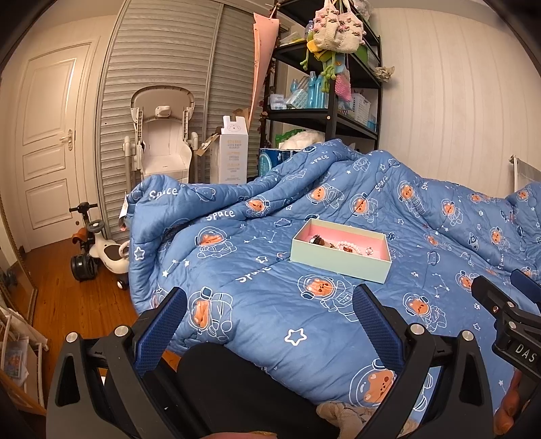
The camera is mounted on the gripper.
[request] Can you estimate how far the point at (319,352) is from the point at (237,170)? Measure in cm.
[reply] 72.8 cm
[request] Going by depth from the camera, is the point at (151,365) the nearer one relative to the point at (395,148)?
[reply] yes
[request] distance camera the point at (237,170)
Measure in cm.
[reply] 80.4 cm
[request] Say which is more distant from the camera: the point at (287,403) or the point at (266,313).
[reply] the point at (266,313)
[request] What is the depth value of the point at (319,352)? Measure in cm.
[reply] 20.9 cm
[request] Looking at this photo, what's the depth of the point at (142,369)? Measure in cm.
[reply] 5.4 cm
[request] How far is the point at (395,148) located from the point at (151,365)? Measure in cm.
[reply] 172.6 cm
